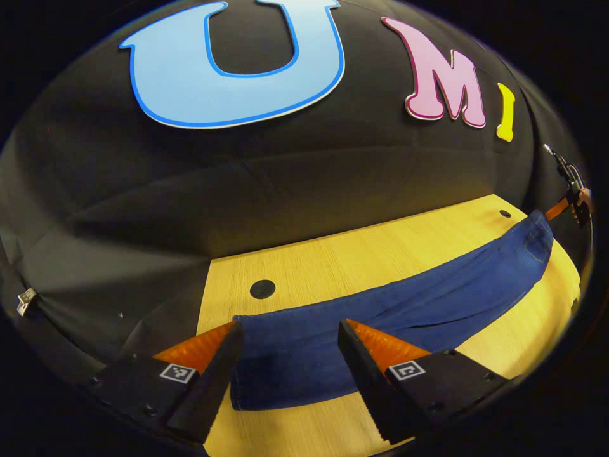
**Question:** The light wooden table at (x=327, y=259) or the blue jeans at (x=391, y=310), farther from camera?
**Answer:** light wooden table

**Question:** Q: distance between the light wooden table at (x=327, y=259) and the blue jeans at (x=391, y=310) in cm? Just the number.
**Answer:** 18.6

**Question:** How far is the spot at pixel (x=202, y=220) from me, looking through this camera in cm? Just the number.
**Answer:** 33.5

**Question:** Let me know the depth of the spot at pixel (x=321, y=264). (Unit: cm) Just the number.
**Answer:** 42.4

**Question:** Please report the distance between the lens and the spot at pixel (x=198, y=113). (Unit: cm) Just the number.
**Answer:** 19.0

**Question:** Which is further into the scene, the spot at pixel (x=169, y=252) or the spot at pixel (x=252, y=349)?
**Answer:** spot at pixel (x=169, y=252)

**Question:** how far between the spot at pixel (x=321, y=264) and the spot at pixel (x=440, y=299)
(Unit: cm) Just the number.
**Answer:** 26.1

